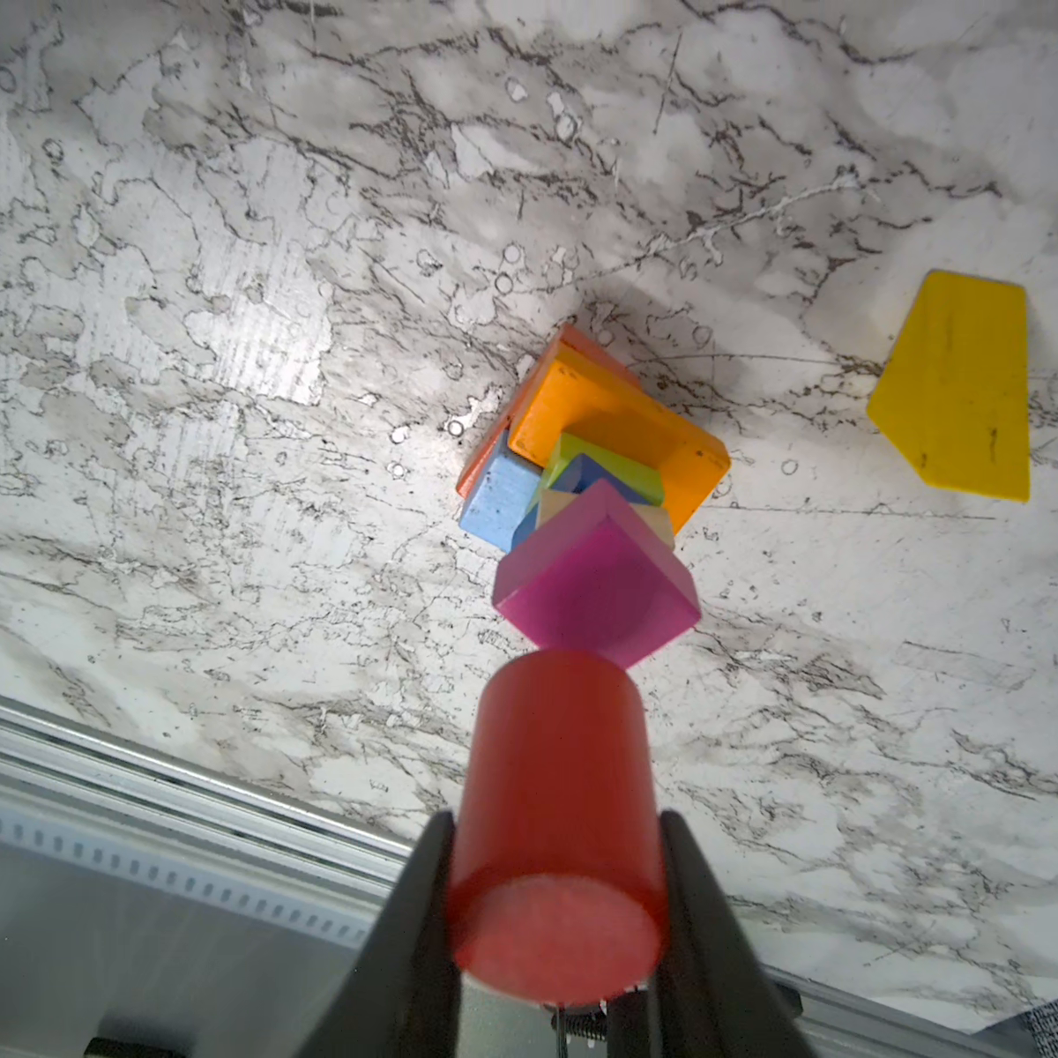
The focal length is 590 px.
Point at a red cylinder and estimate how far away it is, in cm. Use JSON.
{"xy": [557, 868], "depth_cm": 6.9}
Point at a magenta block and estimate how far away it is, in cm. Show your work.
Position in the image: (592, 585)
Edge pixels: (538, 527), (648, 654)
Size in the image = sqrt((648 - 538)^2 + (654 - 527)^2) = 168 px
Physical size: about 3.3 cm
Distance = focal length * physical size / size in the image = 590 * 3.3 / 168 = 11.6 cm
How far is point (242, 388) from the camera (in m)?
0.192
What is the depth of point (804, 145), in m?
0.150
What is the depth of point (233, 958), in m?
0.414
